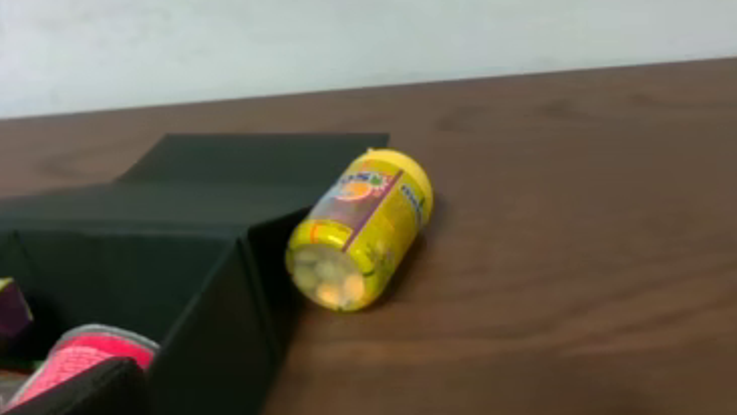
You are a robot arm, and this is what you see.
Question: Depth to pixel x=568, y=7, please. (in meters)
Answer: 0.554 m

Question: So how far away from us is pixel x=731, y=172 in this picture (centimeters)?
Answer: 40.8 cm

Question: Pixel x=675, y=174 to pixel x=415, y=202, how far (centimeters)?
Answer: 18.3 cm

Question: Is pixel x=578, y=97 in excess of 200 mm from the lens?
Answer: yes

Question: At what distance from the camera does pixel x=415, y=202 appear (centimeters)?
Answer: 38.0 cm

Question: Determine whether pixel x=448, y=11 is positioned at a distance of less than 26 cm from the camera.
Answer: no

